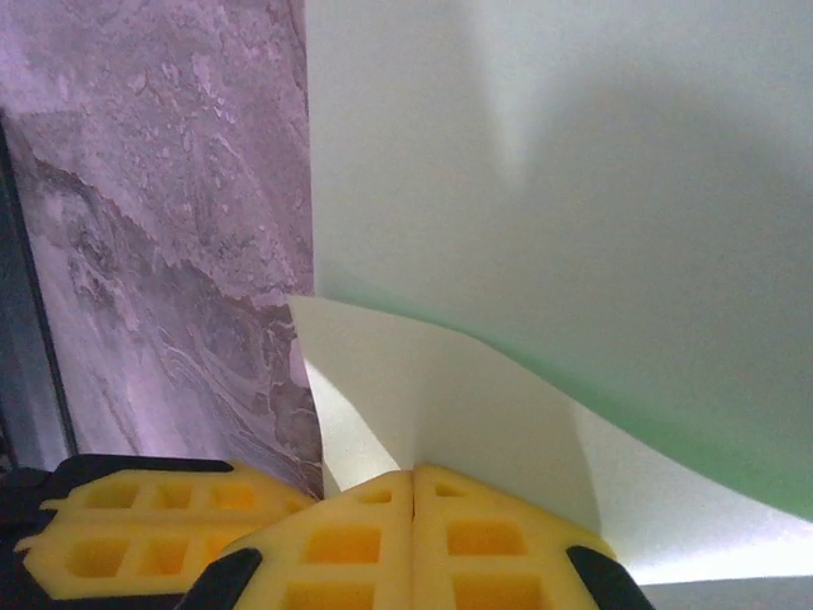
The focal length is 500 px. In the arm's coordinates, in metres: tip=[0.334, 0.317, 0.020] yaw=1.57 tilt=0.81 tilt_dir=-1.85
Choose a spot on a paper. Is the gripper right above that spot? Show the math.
Paper: pixel (410, 393)
Spot straight below the gripper: (422, 488)
Error right in the picture ≈ -0.001 m
Error up in the picture ≈ 0.020 m
Picture right, in the arm's axes = (cos(yaw), sin(yaw)) = (cos(1.57), sin(1.57)) = (0.001, 1.000)
Picture up, in the arm's axes = (-sin(yaw), cos(yaw)) = (-1.000, 0.001)
Move = error right * picture right + error up * picture up = -0.001 * (0.001, 1.000) + 0.020 * (-1.000, 0.001) = (-0.020, -0.001) m
Goal = tip + move = (0.334, 0.317) + (-0.020, -0.001) = (0.314, 0.316) m
Length of the move = sqrt((-0.020)^2 + (-0.001)^2) = 0.02002 m
Lined up (within 0.02 m)? 0.02002 >= 0.02, so no
